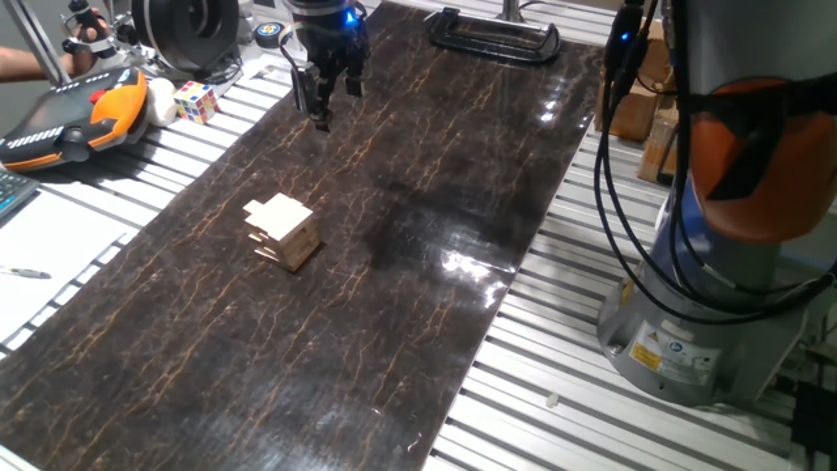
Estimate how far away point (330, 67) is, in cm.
75.5
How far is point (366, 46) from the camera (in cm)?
82.2
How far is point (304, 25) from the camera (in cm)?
71.0
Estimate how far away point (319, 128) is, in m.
0.798
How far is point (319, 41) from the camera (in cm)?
71.7
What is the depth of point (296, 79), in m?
0.730
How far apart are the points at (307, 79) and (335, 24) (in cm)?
7.2
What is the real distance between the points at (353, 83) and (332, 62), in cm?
9.6
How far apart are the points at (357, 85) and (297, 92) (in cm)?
12.7
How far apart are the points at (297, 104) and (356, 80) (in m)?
0.120
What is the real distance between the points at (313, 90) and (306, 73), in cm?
2.5
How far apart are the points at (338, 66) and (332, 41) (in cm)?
4.4
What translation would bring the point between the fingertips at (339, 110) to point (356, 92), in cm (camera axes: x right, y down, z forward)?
2.1, -3.0, 2.1
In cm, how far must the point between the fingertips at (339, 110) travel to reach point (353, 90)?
4.3
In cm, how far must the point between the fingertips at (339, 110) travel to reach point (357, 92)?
4.3
